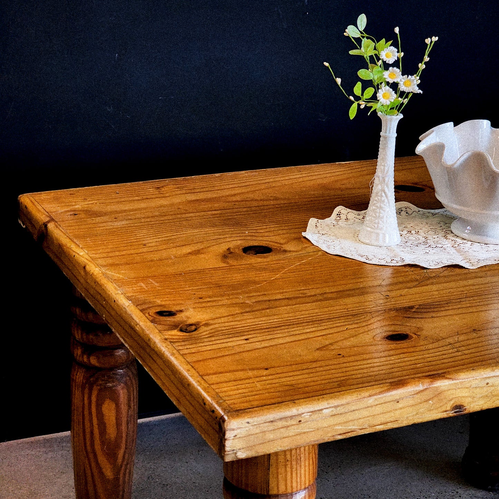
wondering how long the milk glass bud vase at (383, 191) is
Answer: 22cm
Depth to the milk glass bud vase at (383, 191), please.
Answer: 175cm
